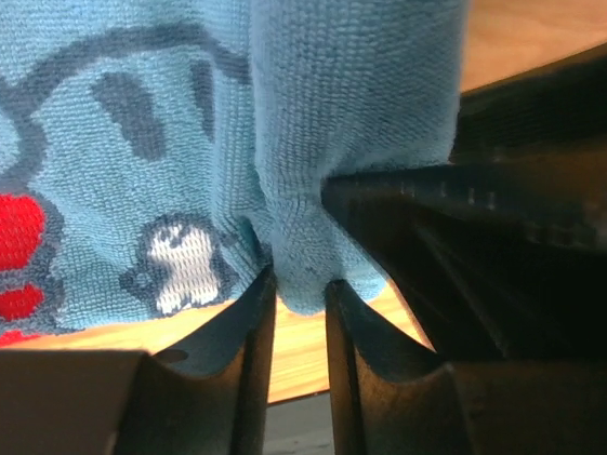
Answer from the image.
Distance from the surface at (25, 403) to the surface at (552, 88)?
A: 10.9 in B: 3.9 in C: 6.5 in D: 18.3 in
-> B
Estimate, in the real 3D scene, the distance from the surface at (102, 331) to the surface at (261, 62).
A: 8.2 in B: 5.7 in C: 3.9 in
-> B
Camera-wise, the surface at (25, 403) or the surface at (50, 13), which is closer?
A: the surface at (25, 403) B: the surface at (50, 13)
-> A
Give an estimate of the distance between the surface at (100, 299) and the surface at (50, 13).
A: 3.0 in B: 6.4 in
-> A
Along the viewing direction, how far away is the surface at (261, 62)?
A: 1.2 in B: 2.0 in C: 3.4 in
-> C
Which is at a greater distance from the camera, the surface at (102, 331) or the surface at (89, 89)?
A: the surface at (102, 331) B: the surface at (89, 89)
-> A
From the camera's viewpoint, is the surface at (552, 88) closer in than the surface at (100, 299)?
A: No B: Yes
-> B
